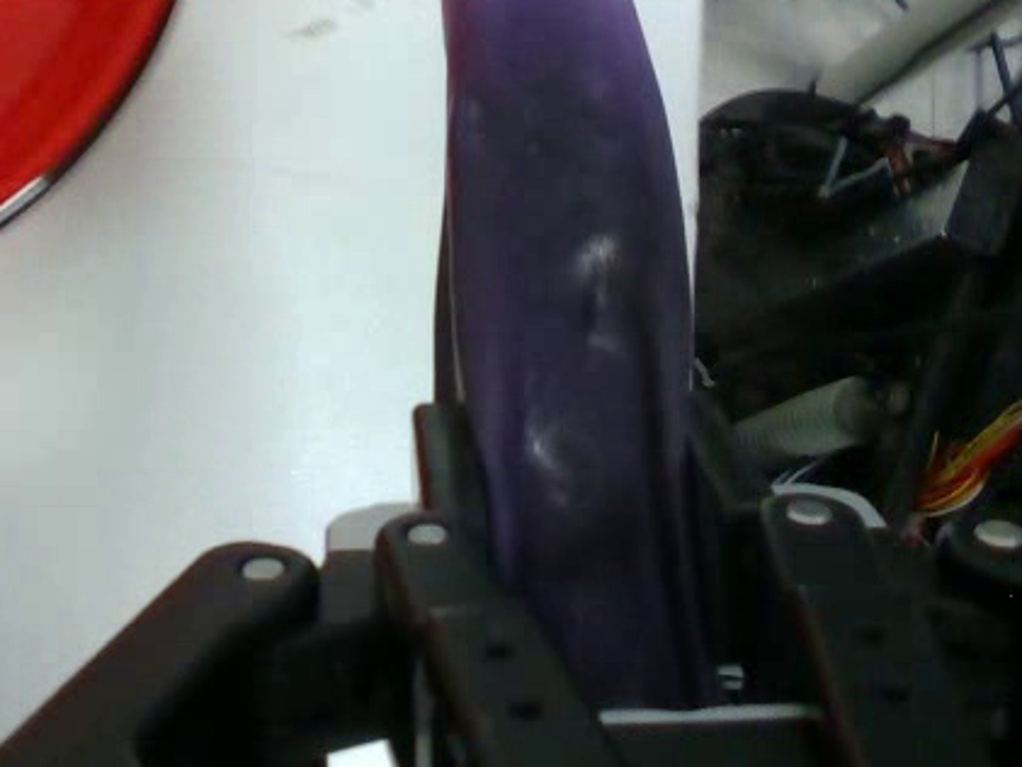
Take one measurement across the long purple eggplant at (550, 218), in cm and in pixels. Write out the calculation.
Real size ≈ 2.9 cm
Endpoints: (445, 225), (680, 211)
Size in pixels = √((680 − 445)² + (225 − 211)²) = 235 px
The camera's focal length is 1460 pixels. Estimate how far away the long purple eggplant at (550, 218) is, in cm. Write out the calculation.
Depth = focal length × real size / size in pixels = 1460 × 2.9 / 235 = 18.0 cm
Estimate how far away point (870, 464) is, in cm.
71.5
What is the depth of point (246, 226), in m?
0.355
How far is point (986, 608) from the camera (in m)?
0.147
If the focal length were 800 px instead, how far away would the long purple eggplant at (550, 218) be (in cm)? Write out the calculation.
Depth = focal length × real size / size in pixels = 800 × 2.9 / 235 = 9.9 cm
